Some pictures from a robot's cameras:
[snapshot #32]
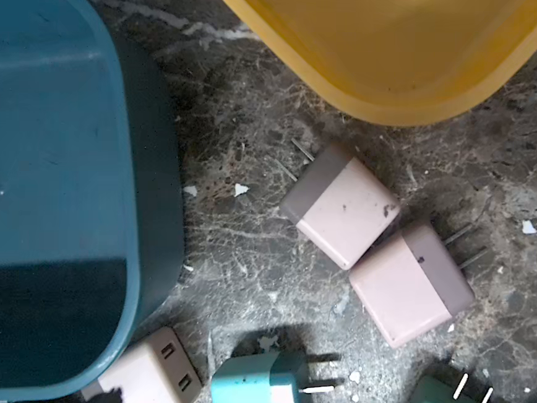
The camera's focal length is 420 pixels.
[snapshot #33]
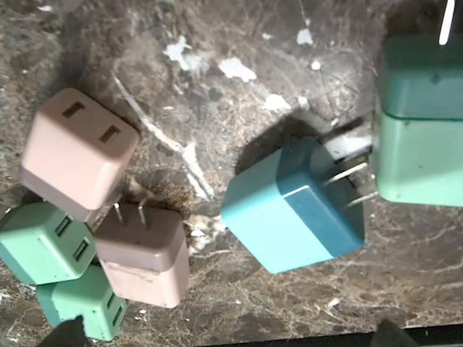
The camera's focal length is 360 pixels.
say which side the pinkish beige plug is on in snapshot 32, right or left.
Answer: right
